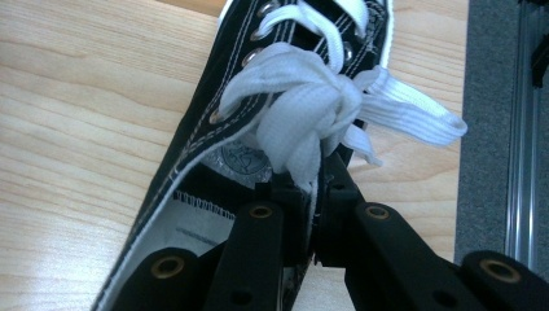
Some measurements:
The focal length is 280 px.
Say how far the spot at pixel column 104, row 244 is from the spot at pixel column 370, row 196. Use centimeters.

14.1 centimeters

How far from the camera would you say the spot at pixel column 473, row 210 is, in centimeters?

93.8 centimeters

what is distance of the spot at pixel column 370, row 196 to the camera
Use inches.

6.3 inches

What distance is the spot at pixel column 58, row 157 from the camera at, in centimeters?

14.1 centimeters

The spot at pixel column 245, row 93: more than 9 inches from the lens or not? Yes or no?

no

